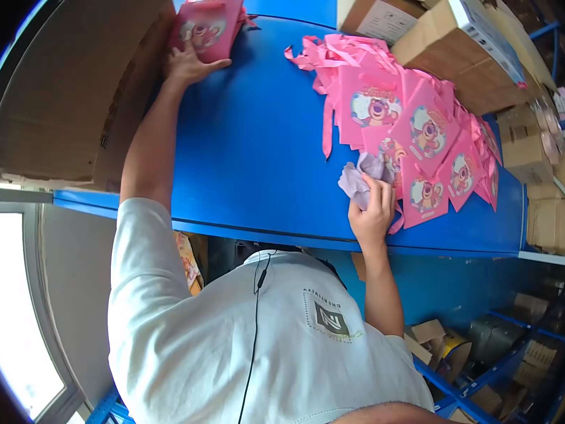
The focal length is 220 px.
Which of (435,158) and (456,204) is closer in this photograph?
(435,158)

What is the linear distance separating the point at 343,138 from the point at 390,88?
0.160m

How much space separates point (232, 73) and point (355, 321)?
547mm

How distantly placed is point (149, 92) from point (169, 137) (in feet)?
0.844

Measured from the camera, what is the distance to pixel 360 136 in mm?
401

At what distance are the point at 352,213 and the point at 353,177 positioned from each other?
0.237 feet

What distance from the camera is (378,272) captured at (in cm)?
39.2

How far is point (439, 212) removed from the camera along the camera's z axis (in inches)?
18.17

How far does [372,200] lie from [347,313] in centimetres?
20.1

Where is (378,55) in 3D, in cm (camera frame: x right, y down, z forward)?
(20.4, -34.7, 35.2)

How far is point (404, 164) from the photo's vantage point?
40.8 cm

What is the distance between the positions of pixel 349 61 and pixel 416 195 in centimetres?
33.6

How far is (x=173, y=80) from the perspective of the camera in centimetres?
30.7

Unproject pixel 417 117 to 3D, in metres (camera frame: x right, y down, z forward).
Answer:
(0.280, -0.201, 0.359)

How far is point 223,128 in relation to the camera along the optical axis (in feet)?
1.361

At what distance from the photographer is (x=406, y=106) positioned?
1.154 feet

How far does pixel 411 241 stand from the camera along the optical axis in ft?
1.574

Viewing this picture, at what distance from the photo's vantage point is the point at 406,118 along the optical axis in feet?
1.183

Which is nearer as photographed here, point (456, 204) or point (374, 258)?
point (374, 258)

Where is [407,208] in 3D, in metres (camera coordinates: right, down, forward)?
(0.287, -0.009, 0.441)
